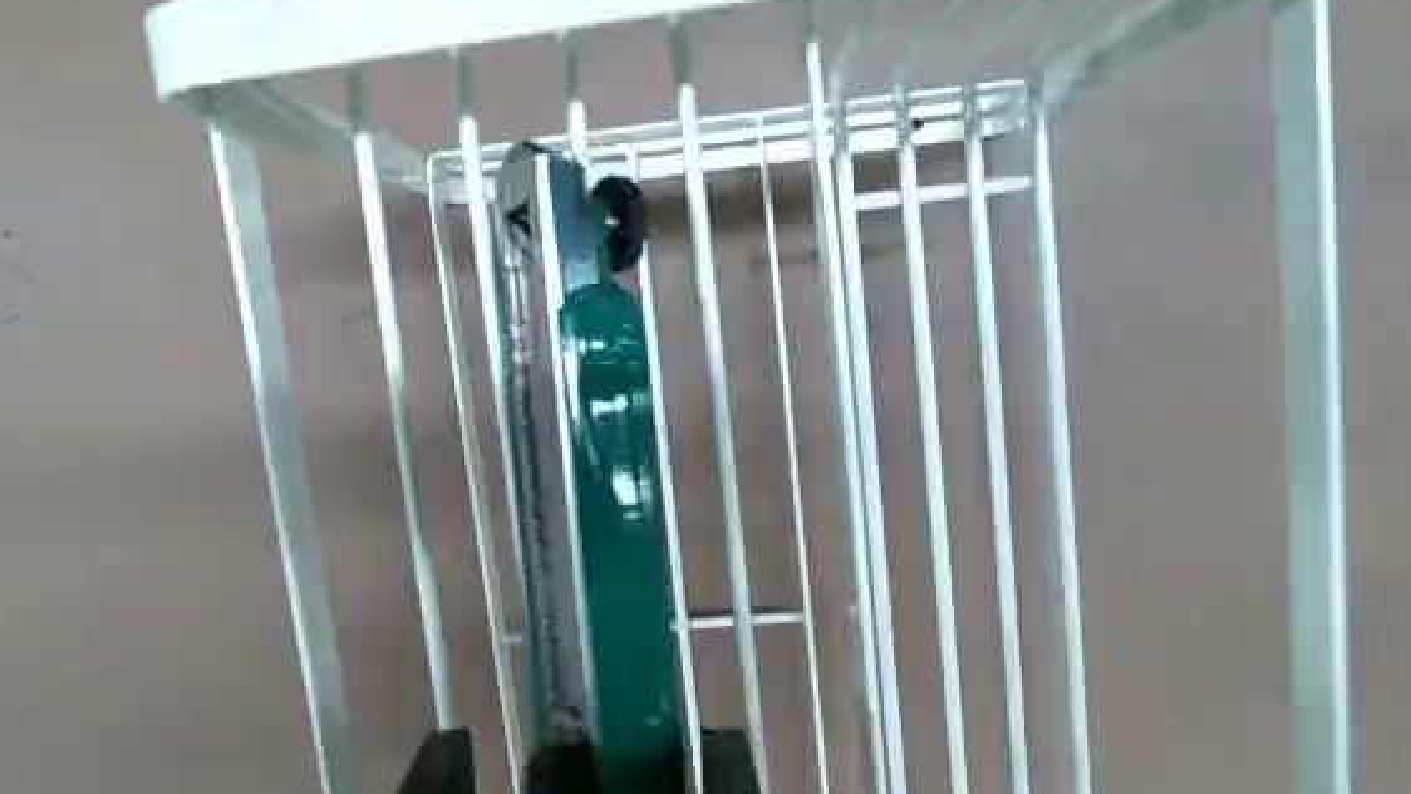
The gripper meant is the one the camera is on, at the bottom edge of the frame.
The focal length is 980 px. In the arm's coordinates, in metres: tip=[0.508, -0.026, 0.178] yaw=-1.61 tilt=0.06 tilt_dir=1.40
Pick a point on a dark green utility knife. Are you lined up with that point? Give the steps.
Dark green utility knife: at (606, 473)
Going straight down, the gripper lands at: (592, 769)
Offset right in the image ≈ 0.003 m
Offset up in the image ≈ 0.048 m
Image right, in the arm's axes = (cos(yaw), sin(yaw)) = (cos(-1.61), sin(-1.61)) = (-0.039, -0.999)
Image up, in the arm's axes = (-sin(yaw), cos(yaw)) = (0.999, -0.039)
Move = offset right × image right + offset up × image up = 0.003 × (-0.039, -0.999) + 0.048 × (0.999, -0.039) = (0.048, -0.005) m
New position = tip + move = (0.508, -0.026) + (0.048, -0.005) = (0.556, -0.031) m
Distance to move = √(0.048² + (-0.005)²) = 0.048 m
Lined up (within 0.02 m)? 0.048 ≥ 0.02, so no
